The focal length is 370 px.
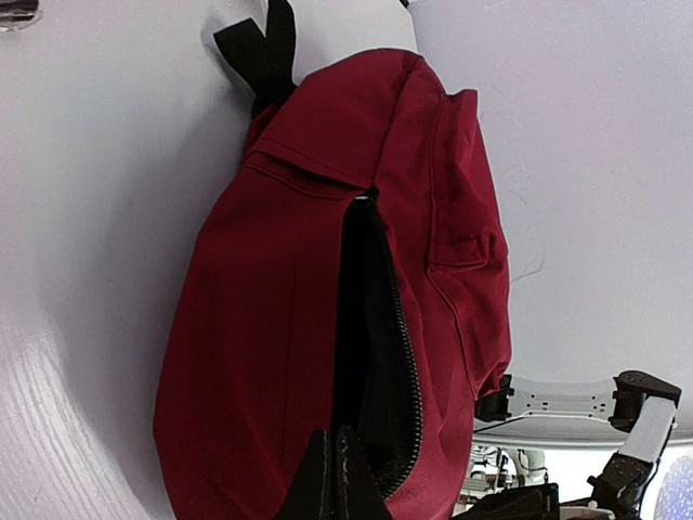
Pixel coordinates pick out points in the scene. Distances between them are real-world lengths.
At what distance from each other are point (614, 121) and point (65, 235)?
838 millimetres

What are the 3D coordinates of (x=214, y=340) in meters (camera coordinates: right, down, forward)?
(-0.056, 0.040, 0.158)

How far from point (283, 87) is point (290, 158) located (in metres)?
0.10

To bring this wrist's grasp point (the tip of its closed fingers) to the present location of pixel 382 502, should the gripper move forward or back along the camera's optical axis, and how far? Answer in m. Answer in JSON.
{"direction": "back", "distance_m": 0.034}

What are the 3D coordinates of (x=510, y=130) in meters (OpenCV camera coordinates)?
(0.354, -0.250, 0.670)

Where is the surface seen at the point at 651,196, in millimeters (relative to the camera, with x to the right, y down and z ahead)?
(629, -113, 547)

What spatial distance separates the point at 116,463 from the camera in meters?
0.15

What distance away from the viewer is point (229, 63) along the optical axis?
22.8cm

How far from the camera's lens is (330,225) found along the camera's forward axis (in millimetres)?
162

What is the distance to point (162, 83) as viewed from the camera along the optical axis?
18.2cm

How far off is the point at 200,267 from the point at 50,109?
108 millimetres

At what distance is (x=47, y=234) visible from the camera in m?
0.13

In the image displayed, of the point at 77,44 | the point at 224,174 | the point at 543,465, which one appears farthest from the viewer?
the point at 543,465

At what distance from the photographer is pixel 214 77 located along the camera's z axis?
0.22 metres

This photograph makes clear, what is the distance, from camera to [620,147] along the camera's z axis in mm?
564

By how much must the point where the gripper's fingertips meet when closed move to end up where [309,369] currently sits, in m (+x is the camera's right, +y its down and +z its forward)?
(-0.012, -0.005, 0.049)

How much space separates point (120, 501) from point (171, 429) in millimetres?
59

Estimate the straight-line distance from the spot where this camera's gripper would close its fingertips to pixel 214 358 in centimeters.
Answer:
8.4

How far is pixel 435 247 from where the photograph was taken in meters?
0.19

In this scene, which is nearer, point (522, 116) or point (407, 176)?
point (407, 176)

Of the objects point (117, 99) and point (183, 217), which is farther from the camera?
point (183, 217)

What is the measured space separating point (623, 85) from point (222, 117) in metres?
0.76

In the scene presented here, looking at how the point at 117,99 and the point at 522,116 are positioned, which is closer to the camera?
the point at 117,99

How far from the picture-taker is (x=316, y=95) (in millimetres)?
211

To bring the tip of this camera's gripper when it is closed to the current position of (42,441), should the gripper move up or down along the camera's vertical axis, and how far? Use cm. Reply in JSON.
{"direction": "down", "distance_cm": 3.3}

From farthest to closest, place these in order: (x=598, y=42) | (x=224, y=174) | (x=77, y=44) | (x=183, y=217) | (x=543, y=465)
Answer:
(x=543, y=465) → (x=598, y=42) → (x=224, y=174) → (x=183, y=217) → (x=77, y=44)

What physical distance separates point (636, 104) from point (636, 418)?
1.922 feet
